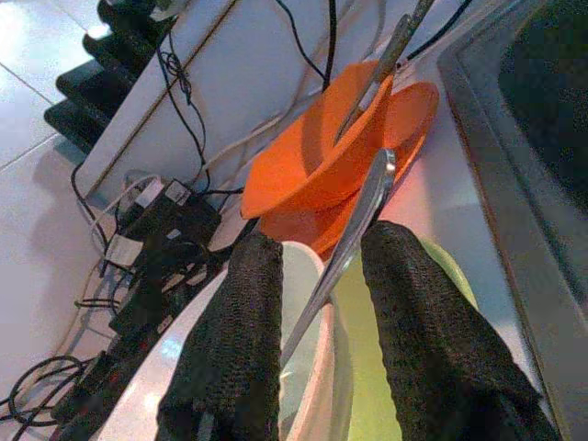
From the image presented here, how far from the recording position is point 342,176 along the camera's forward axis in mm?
278

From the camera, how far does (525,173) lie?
0.20 meters

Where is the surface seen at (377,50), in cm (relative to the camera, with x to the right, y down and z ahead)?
(9.7, -20.4, 44.3)

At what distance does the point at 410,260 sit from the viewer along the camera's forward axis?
3.00 inches

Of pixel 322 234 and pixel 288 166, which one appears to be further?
pixel 288 166

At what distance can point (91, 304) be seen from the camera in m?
0.55

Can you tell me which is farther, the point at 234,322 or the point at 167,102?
the point at 167,102

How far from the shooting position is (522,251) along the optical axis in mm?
165

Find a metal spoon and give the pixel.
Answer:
(353, 221)

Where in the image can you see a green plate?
(361, 358)

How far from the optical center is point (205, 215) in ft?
1.92

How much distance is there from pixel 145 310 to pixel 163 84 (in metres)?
0.30

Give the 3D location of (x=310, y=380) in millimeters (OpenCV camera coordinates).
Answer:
(4, 44, 102)

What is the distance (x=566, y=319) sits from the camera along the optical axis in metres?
0.13

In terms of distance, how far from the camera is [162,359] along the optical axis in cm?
22.0

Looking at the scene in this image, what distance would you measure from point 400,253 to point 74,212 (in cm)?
71.7

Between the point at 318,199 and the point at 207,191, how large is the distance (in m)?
0.35

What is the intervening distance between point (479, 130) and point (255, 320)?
0.798ft

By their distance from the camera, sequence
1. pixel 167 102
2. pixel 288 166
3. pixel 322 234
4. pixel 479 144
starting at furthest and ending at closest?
pixel 167 102
pixel 288 166
pixel 322 234
pixel 479 144
